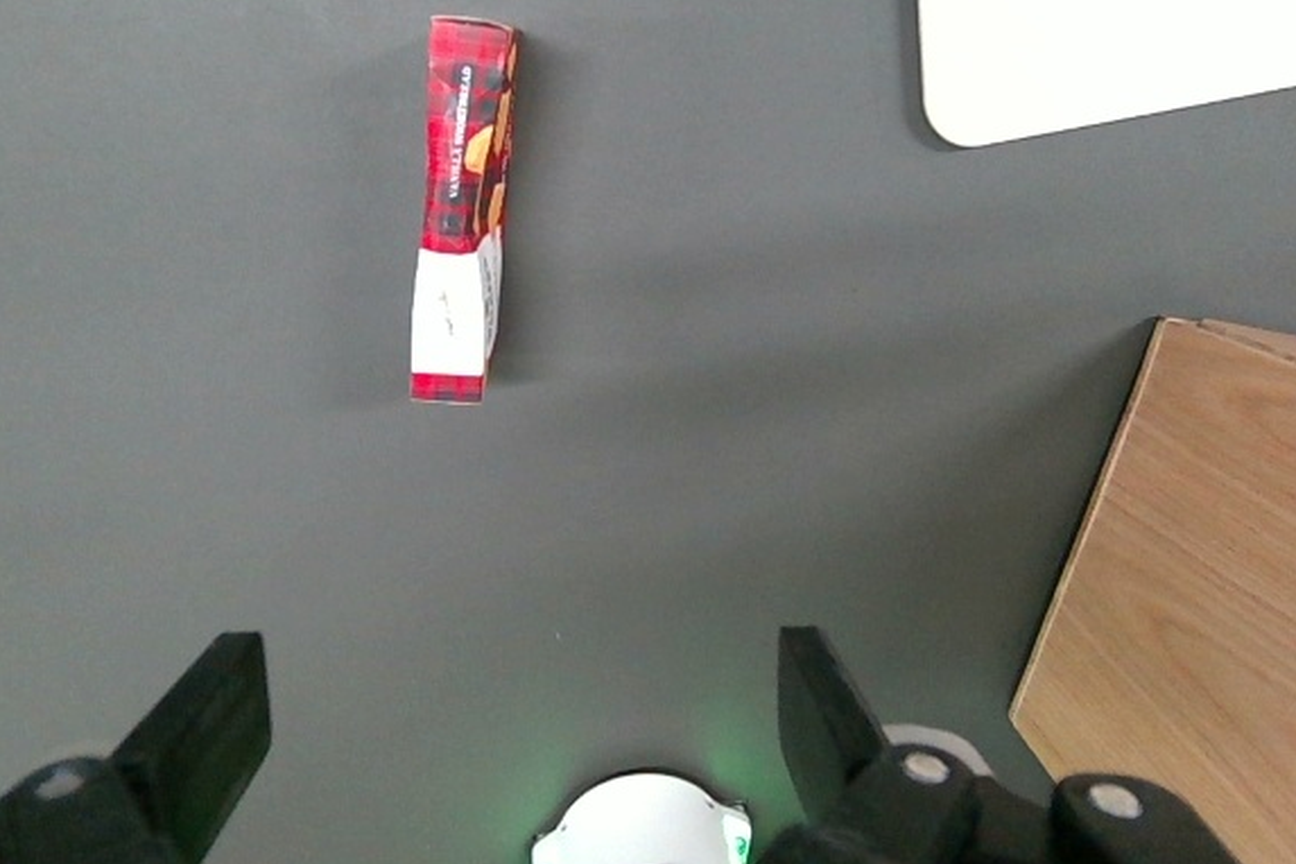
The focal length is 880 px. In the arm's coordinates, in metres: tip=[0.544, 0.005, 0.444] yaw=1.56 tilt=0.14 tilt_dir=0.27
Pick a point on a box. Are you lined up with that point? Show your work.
Box: at (464, 204)
Spot straight below the gripper: (531, 234)
Error right in the image: about -0.033 m
Error up in the image: about 0.035 m
Image right, in the arm's axes = (cos(yaw), sin(yaw)) = (cos(1.56), sin(1.56)) = (0.011, 1.000)
Image up, in the arm's axes = (-sin(yaw), cos(yaw)) = (-1.000, 0.011)
Move = error right * image right + error up * image up = -0.033 * (0.011, 1.000) + 0.035 * (-1.000, 0.011) = (-0.035, -0.033) m
New position = tip + move = (0.544, 0.005) + (-0.035, -0.033) = (0.509, -0.028) m
Distance to move = sqrt((-0.035)^2 + (-0.033)^2) = 0.048 m
Lined up (within 0.02 m)? 0.048 >= 0.02, so no
